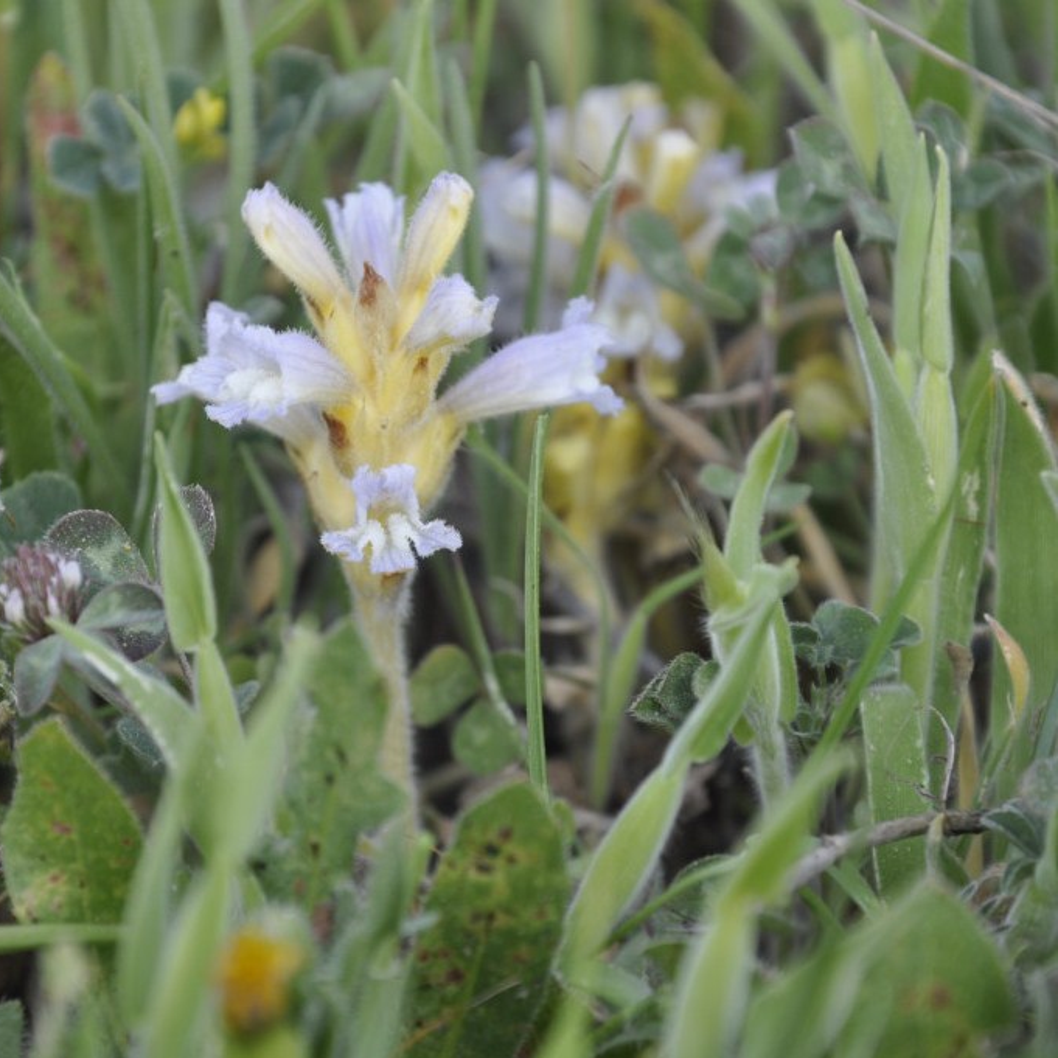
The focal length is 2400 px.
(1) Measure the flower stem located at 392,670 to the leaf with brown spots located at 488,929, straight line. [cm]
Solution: 4.0
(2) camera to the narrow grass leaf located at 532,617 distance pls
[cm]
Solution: 22.0
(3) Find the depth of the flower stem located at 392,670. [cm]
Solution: 23.8
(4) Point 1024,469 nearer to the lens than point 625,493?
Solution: Yes.
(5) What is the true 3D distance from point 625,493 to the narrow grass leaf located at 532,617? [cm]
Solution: 8.2
